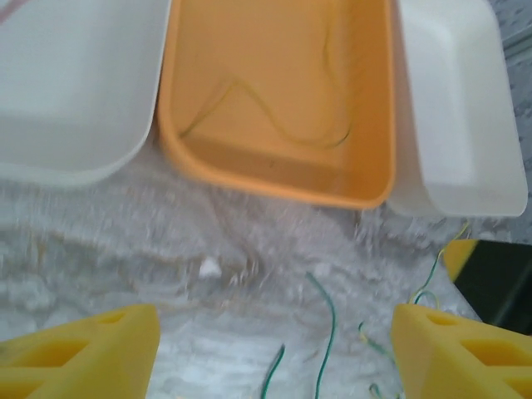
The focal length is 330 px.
Which one, up or down in the camera frame, makes the tool point straight at the orange tray @ (x=276, y=93)?
Options: down | up
up
How far ahead of your fingertips is the white tray @ (x=80, y=60), counting only the way the gripper faces?
Options: 13.0 cm | 7.5 cm | 22.6 cm | 4.3 cm
22.6 cm
Figure out if the end effector must move up or down in its own image frame to point at the white tray @ (x=80, y=60).
Options: up | down
up
The white tray @ (x=80, y=60), relative to the gripper: left side or right side?
Options: right | left
left
